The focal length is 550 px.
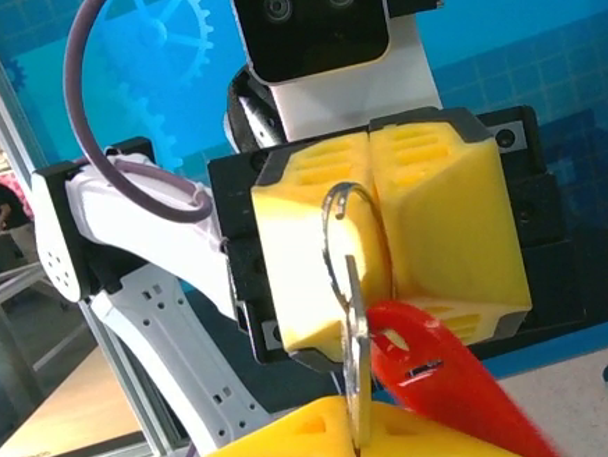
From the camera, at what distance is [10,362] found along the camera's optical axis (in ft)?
10.741

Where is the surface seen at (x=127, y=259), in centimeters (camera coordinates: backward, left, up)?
(-45.9, 14.3, -2.6)

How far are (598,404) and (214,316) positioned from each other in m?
0.507

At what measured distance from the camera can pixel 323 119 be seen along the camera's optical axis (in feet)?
0.551

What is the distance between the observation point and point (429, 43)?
0.670 metres

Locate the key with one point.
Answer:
(352, 333)

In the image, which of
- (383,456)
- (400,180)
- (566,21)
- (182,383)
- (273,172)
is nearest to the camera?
(383,456)

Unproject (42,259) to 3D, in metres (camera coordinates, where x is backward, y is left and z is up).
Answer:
(-0.476, 0.219, -0.026)

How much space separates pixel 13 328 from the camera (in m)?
3.281

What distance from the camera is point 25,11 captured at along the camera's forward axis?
27.89 inches

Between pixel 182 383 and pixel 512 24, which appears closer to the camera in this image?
pixel 182 383

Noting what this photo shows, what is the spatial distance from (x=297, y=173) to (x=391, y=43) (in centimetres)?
7.1

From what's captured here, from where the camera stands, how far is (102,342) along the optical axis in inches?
31.19

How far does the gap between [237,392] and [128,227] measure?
17.3 centimetres

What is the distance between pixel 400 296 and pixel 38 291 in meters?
3.909

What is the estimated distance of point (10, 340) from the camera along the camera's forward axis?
325.7 cm

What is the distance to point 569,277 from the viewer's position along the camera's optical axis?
0.490ft

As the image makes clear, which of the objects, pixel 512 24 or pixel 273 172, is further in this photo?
pixel 512 24
